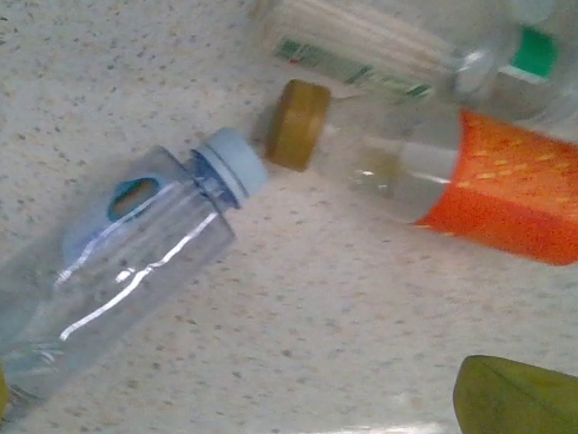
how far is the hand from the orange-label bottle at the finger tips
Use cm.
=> 16.1 cm.
